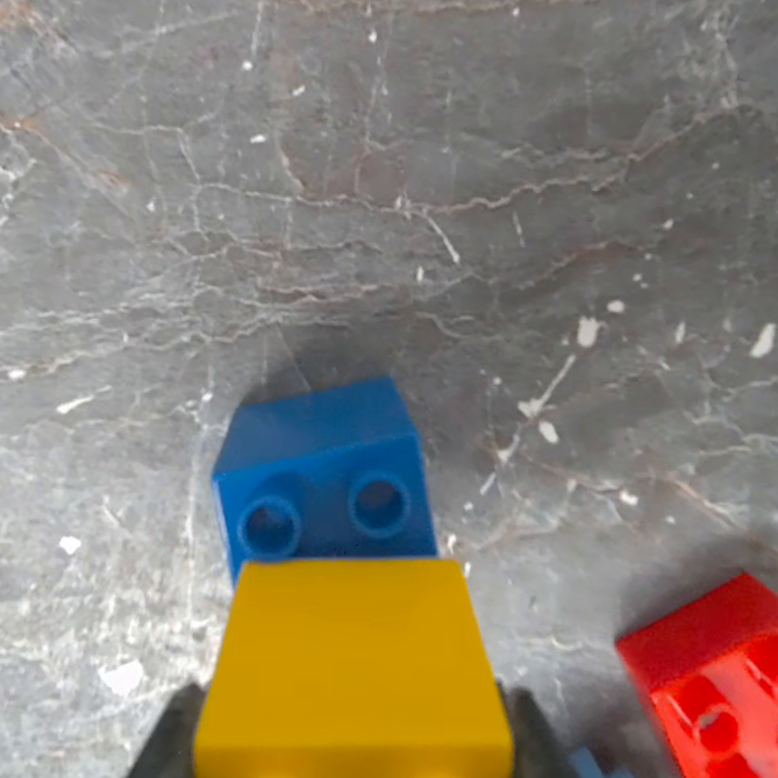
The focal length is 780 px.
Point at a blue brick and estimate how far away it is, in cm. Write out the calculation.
Pixel: (318, 469)
Edge pixels: (216, 496), (423, 464)
Span in the image = √((423 − 216)² + (496 − 464)²) = 209 px
Actual span ≈ 3.2 cm
Depth = focal length × actual span / span in the image = 780 × 3.2 / 209 = 11.9 cm
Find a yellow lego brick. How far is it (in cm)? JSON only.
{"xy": [356, 750], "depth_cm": 7.1}
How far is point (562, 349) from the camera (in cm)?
15.6
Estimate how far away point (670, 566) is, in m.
0.161
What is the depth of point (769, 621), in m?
0.145
